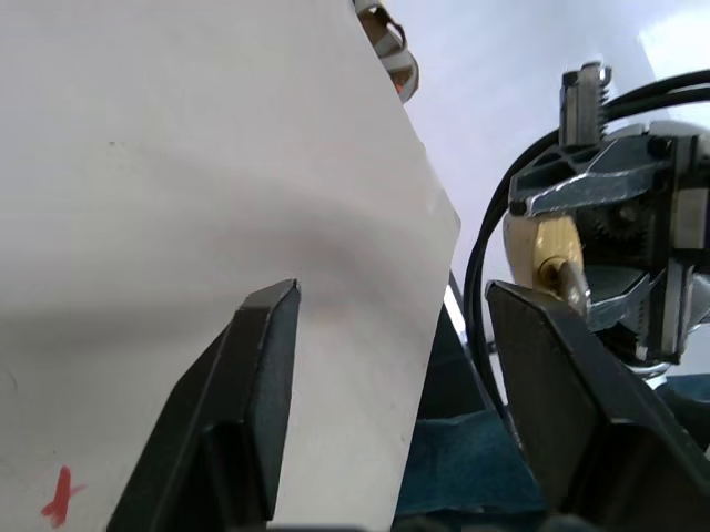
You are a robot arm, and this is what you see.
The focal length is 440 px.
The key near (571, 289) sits 9.5 centimetres from the camera.
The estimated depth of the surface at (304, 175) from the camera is 32.5 centimetres.
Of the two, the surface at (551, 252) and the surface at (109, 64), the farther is the surface at (109, 64).
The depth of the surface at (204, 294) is 20.5 centimetres.
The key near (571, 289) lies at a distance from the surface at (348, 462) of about 19.5 centimetres.
